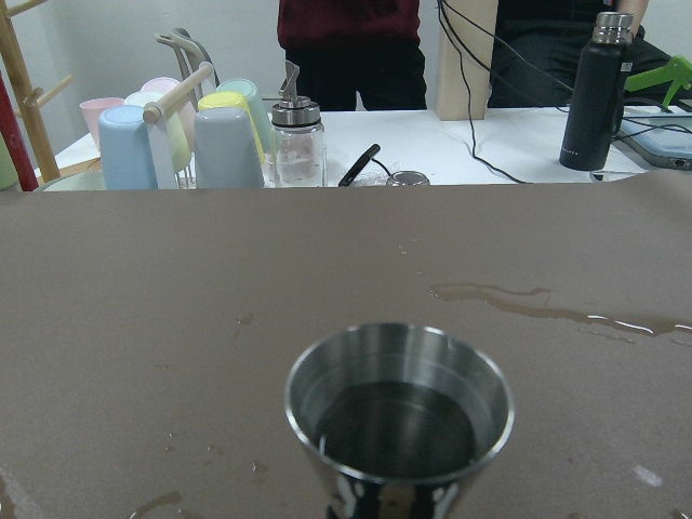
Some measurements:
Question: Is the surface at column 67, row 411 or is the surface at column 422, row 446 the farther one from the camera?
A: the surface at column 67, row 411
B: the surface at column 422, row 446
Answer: A: the surface at column 67, row 411

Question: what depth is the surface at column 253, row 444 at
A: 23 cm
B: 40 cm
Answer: A: 23 cm

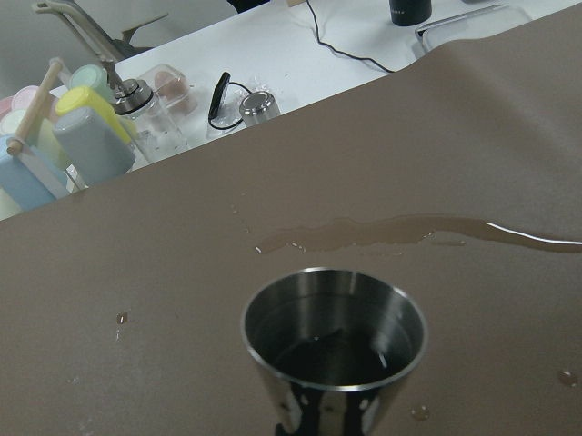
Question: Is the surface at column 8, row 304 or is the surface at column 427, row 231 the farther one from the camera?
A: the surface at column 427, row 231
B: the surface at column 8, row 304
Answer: B: the surface at column 8, row 304

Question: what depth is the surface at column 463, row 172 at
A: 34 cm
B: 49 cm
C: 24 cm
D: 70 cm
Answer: A: 34 cm

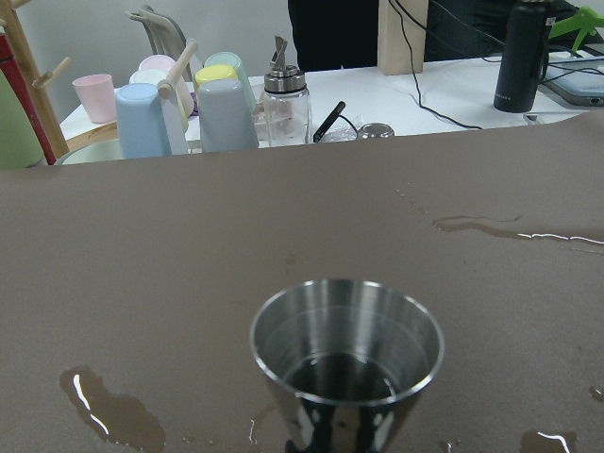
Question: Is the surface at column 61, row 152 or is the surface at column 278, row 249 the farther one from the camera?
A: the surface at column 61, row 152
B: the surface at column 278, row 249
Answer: A: the surface at column 61, row 152

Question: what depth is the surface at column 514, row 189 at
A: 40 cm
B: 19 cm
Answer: A: 40 cm

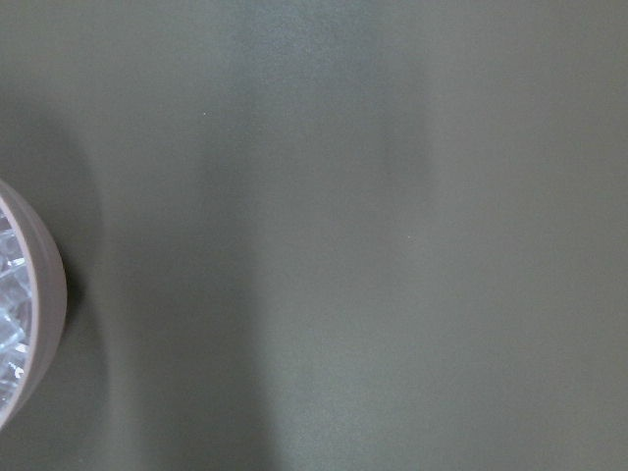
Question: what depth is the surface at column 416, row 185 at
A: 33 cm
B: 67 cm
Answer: A: 33 cm

